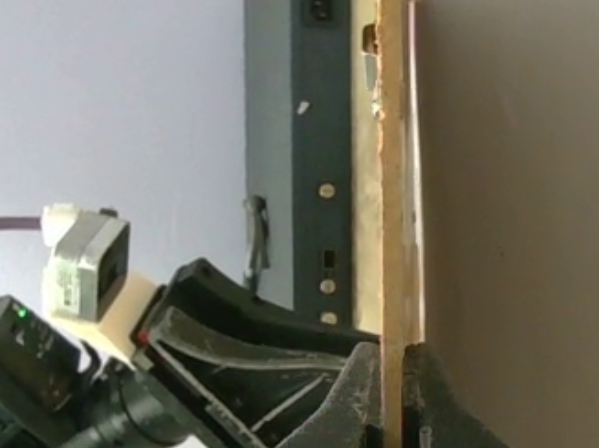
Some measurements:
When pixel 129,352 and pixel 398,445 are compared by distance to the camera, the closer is pixel 398,445.
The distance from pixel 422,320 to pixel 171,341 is 0.13 m.
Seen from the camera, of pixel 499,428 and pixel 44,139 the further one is pixel 44,139.
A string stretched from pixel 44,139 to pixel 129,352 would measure 0.48 m.
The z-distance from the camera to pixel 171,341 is 0.41 m.
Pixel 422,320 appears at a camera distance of 0.41 m.
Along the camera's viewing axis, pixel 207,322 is 0.44 m out.
